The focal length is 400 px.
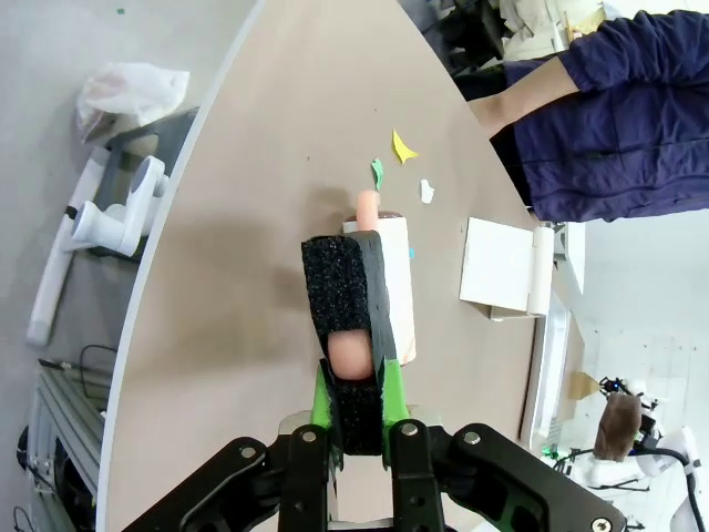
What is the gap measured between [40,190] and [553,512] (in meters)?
1.02

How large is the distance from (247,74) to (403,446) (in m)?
0.21

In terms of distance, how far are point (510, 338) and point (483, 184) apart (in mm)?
276

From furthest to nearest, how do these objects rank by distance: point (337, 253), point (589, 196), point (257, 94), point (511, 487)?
point (589, 196) → point (257, 94) → point (337, 253) → point (511, 487)

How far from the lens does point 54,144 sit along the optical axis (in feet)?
2.27

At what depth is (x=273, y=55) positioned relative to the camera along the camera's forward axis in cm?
22.0

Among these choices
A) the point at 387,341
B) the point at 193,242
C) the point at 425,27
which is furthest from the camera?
the point at 425,27

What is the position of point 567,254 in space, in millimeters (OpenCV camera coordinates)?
(720, -112, 1275)

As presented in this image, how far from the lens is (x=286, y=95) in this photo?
0.23 meters

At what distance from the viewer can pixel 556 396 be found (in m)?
1.02

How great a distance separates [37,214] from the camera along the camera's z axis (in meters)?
0.68

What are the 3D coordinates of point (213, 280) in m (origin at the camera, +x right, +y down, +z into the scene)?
(-0.079, -0.003, 0.201)

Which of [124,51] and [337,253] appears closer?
[337,253]

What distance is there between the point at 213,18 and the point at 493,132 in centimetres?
96.4

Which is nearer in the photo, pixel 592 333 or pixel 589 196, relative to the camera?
pixel 589 196

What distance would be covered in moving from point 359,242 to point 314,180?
155mm

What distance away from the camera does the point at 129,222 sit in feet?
0.91

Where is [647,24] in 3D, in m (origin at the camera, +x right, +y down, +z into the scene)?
(0.484, -0.443, 0.444)

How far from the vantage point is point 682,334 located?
293.1 centimetres

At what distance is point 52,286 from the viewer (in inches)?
28.08

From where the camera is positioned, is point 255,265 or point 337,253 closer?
point 337,253

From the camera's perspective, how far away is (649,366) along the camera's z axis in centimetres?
305.9

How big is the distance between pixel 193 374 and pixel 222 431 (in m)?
0.04
